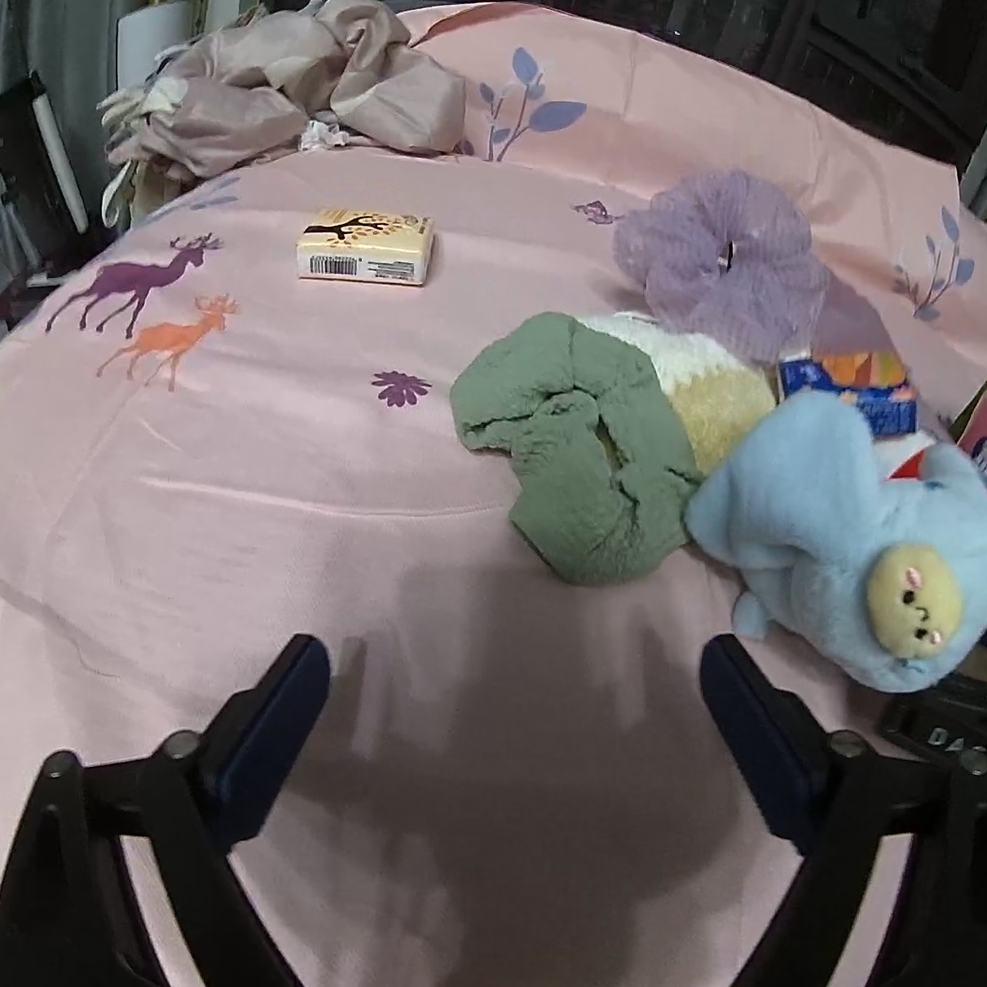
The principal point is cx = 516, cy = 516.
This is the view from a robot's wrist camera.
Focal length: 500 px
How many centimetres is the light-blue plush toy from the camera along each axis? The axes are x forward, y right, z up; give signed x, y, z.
10.1, 9.3, -1.7
